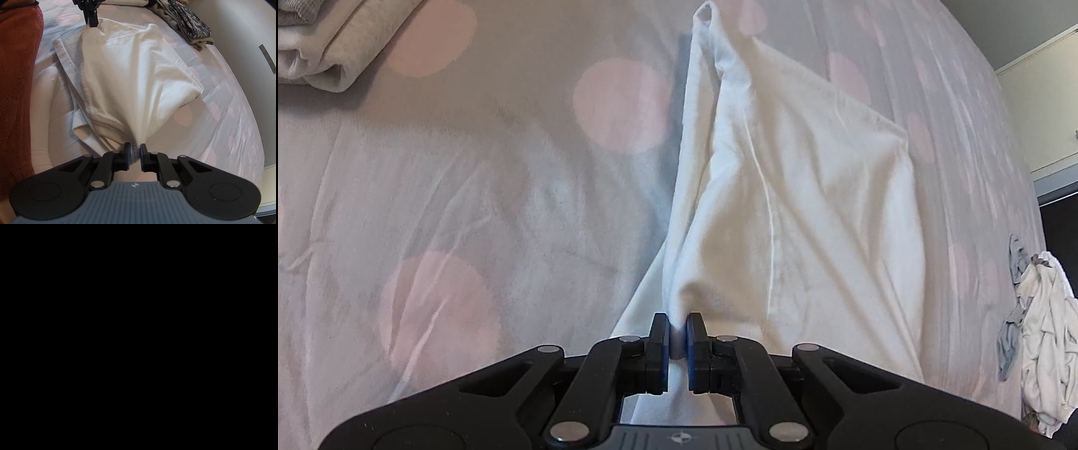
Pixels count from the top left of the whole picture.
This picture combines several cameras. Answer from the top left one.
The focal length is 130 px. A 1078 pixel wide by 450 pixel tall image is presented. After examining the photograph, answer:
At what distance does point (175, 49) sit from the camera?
401mm

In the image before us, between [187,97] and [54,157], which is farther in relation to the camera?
[187,97]

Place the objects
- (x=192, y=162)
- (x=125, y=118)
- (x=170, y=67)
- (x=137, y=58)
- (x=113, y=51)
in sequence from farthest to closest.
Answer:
(x=170, y=67) → (x=137, y=58) → (x=113, y=51) → (x=125, y=118) → (x=192, y=162)

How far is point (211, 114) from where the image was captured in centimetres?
36.0

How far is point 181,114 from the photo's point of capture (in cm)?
28.6

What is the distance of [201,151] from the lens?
27.8 cm

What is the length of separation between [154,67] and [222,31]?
1.818 meters

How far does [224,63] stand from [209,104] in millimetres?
685

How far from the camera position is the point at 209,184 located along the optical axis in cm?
5.2

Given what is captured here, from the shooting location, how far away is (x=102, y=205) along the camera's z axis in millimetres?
44

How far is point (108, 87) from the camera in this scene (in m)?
0.164

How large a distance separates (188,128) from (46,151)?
0.282 metres

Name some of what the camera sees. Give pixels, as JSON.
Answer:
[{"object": "orange sleeve", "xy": [17, 86]}]

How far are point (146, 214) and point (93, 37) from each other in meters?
0.238

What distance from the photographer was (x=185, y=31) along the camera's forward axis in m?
0.458

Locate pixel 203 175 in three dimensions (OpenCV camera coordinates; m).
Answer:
(0.038, 0.032, 0.060)

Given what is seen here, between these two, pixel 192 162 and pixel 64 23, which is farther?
pixel 64 23

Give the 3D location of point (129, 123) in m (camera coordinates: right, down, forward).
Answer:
(-0.007, 0.007, 0.154)
